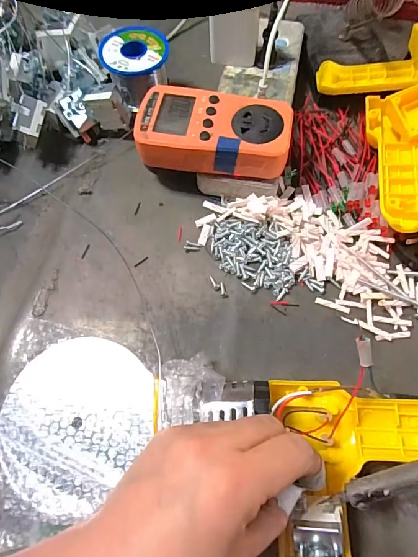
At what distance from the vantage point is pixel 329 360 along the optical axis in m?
0.277

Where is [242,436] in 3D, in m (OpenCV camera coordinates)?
(0.016, 0.076, 0.170)

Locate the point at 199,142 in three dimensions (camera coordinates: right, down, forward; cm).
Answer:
(-0.8, -11.0, 28.5)

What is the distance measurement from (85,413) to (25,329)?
0.083 m

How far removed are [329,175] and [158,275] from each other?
189 mm

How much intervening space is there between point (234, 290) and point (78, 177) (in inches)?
7.62

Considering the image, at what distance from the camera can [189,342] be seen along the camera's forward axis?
28.7cm

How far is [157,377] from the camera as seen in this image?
9.86 inches

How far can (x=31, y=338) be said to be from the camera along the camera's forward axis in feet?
0.900

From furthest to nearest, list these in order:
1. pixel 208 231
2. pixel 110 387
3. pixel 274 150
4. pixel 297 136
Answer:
pixel 297 136
pixel 208 231
pixel 274 150
pixel 110 387

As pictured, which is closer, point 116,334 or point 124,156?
point 116,334

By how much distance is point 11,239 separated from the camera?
32.7cm

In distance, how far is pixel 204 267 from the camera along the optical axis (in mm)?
314

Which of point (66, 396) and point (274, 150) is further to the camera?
point (274, 150)

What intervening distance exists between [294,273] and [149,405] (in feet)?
0.512

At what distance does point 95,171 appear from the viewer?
356 millimetres

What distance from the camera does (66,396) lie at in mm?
256

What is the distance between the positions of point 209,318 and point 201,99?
0.185 meters

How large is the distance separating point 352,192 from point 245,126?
11.5 centimetres

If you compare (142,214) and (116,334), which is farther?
(142,214)

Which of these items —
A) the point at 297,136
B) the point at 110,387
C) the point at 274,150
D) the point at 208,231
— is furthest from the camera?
the point at 297,136

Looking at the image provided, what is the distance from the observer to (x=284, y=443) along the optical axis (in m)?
0.171

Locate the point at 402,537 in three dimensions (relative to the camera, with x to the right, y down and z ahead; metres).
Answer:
(0.128, 0.172, 0.235)
